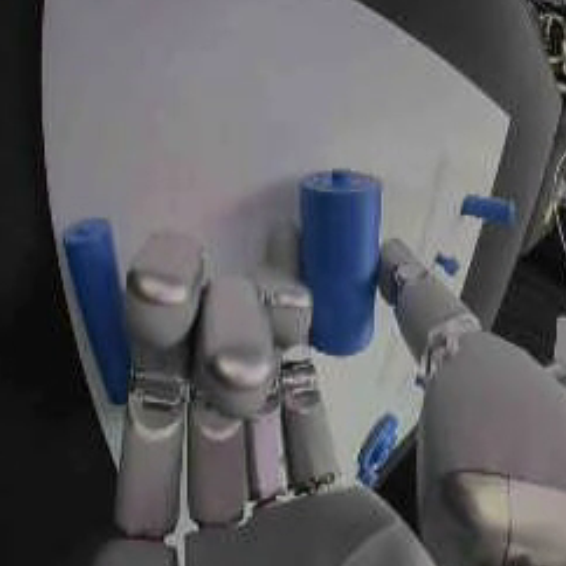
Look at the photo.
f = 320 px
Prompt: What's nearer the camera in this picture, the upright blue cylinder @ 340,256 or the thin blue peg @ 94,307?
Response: The thin blue peg

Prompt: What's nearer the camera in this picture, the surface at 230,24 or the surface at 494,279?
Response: The surface at 230,24

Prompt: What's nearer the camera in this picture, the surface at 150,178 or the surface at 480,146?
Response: The surface at 150,178

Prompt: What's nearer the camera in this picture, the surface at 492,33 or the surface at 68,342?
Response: The surface at 68,342

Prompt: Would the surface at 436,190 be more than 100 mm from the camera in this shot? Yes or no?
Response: Yes

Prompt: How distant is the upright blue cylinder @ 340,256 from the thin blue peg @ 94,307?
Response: 91 mm

